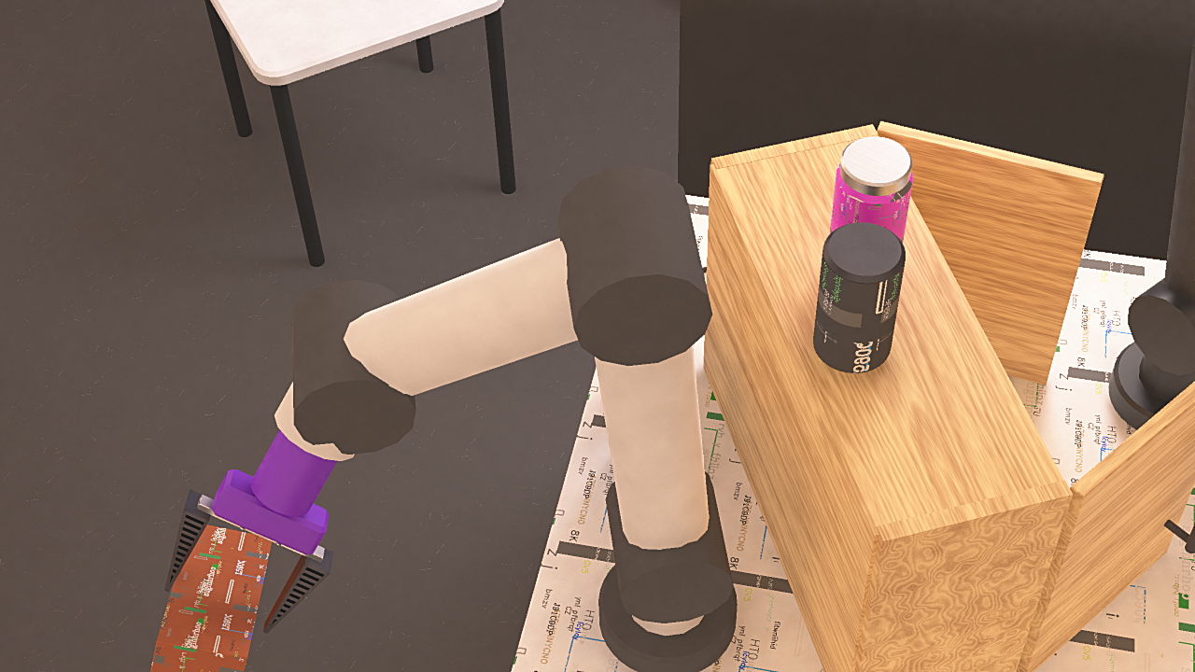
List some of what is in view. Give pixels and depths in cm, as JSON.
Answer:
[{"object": "can", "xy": [858, 297], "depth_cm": 139.5}]

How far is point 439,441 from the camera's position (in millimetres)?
2881

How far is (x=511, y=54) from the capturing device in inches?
137.35

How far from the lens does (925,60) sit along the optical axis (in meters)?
2.153

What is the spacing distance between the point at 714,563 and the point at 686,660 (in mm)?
142

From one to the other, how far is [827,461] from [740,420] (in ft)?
0.962

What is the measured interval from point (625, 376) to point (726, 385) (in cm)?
46.2

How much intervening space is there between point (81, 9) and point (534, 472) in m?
1.525

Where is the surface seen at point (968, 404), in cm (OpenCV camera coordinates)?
(30.7, 5.7, 144.9)

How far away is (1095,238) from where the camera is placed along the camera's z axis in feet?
7.610

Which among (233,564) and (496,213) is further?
(496,213)

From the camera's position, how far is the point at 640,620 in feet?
5.320

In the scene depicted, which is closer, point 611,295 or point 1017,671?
point 611,295

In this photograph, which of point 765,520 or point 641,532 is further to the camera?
point 765,520

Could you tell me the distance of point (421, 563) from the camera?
8.958ft

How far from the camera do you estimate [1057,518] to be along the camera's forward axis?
4.632 ft

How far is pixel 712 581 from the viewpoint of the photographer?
5.015ft

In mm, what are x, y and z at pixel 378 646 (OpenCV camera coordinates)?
(-330, 467, 2638)
